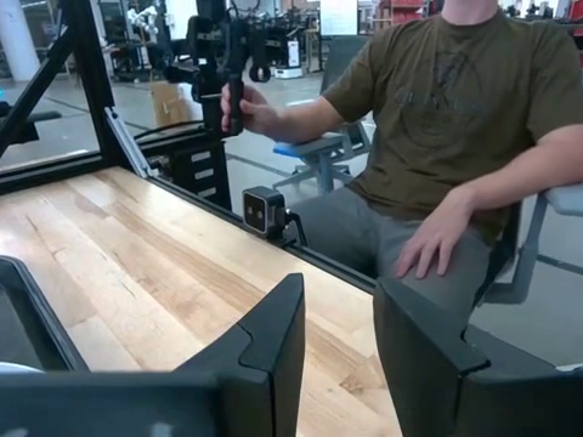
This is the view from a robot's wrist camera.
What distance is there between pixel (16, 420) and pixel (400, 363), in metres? 0.069 metres
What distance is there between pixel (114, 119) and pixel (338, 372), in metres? 0.598 metres
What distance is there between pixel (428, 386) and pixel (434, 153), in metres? 0.619 metres
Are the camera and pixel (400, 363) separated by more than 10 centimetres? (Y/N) N
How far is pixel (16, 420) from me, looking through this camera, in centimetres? 3.6 centimetres
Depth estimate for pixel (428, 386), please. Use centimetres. 7.0 centimetres
